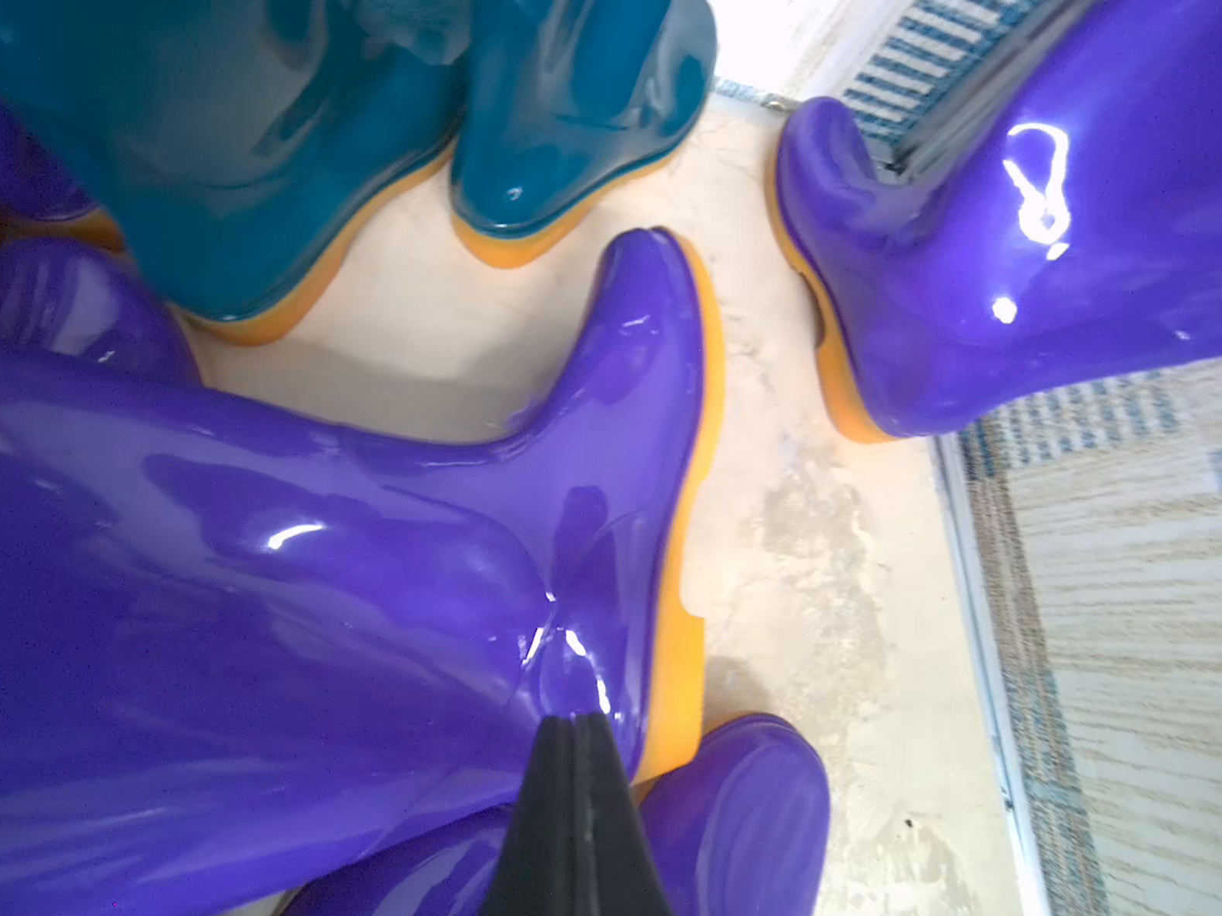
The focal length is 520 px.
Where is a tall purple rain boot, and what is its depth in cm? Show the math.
Location: (1112, 245)
Edge pixels: (1035, 71), (1113, 374)
Span in pixels = √((1113 − 1035)² + (374 − 71)²) = 313 px
Actual span ≈ 13.0 cm
Depth = focal length × actual span / span in pixels = 520 × 13.0 / 313 = 21.6 cm
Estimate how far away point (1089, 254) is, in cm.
22.3
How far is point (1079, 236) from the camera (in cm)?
22.2
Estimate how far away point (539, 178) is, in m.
0.238
